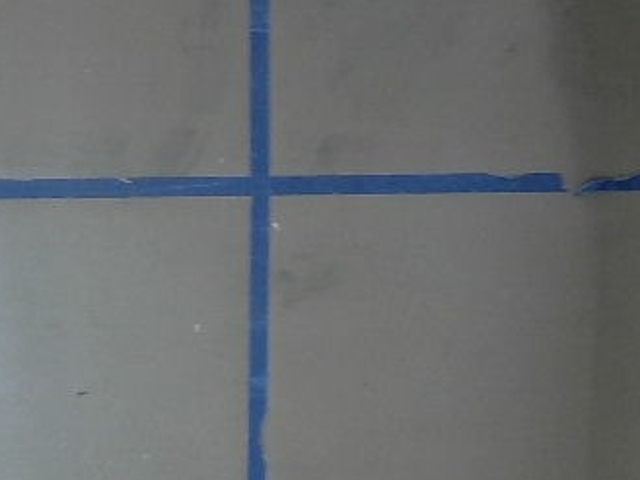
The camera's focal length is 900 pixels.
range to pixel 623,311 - 485 mm.
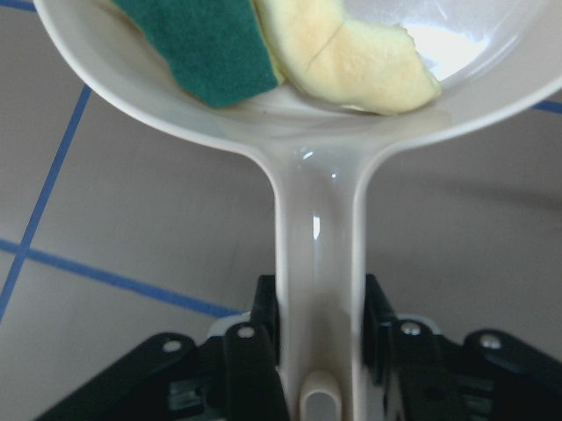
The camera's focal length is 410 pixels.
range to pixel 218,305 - 376 mm.
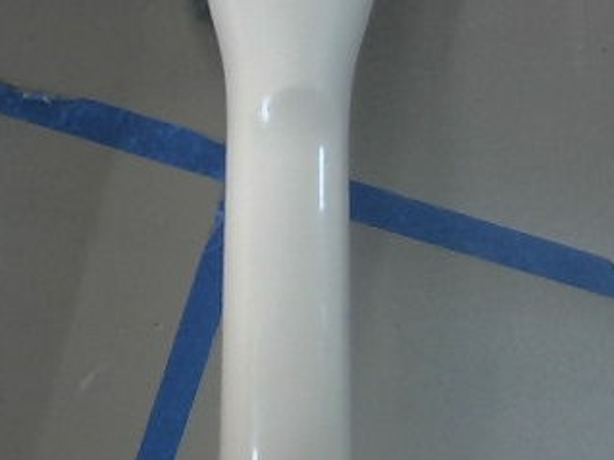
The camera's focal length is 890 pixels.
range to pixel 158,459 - 231 mm.
